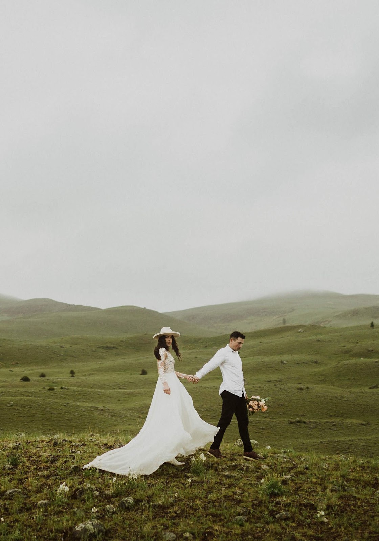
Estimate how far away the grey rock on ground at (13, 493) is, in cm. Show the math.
Opposite edges: (4, 495), (20, 489)
True size ≈ 32.3 cm
Size in the image = √((20 − 4)² + (495 − 489)²) = 17 px
Focal length ≈ 400 px
Depth = focal length × true size / size in the image = 400 × 32.3 / 17 = 760.0 cm
